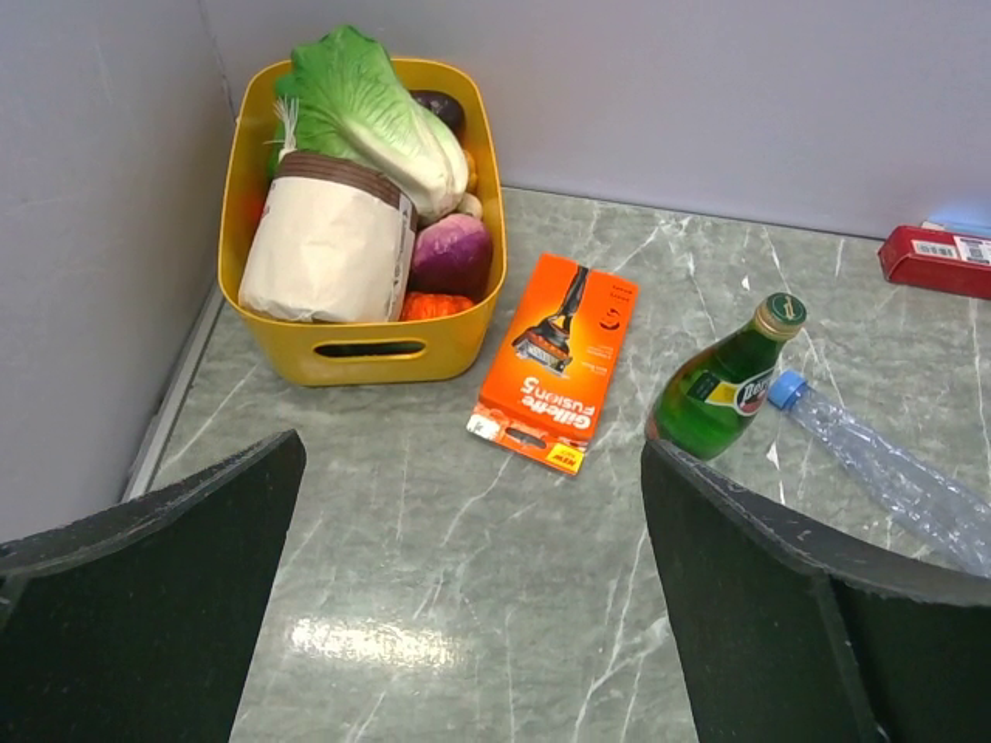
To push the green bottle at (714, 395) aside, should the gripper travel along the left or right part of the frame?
right
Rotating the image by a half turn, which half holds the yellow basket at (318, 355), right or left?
right
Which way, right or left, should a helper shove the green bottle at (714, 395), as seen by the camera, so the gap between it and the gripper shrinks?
left
